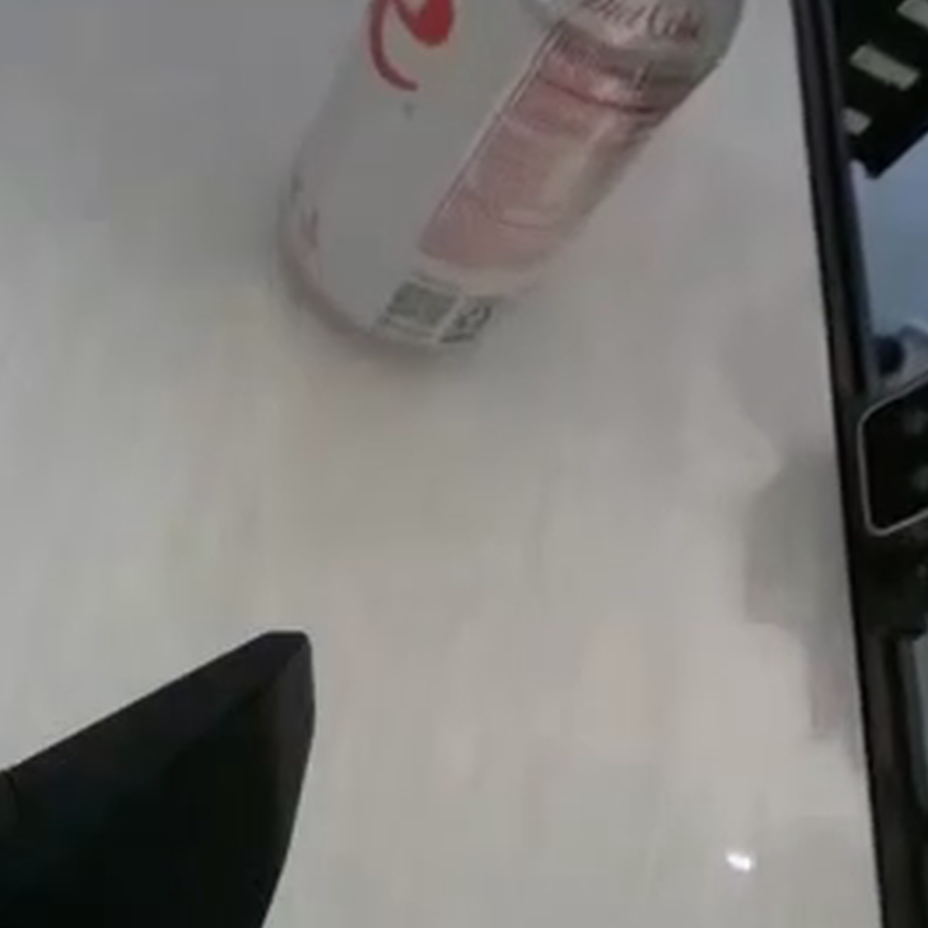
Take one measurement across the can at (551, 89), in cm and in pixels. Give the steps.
True span ≈ 6.0 cm
Endpoints: (370, 6), (650, 134)
Span in pixels = √((650 − 370)² + (134 − 6)²) = 308 px
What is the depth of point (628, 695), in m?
0.28
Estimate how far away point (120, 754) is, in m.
0.08
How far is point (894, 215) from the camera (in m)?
1.97
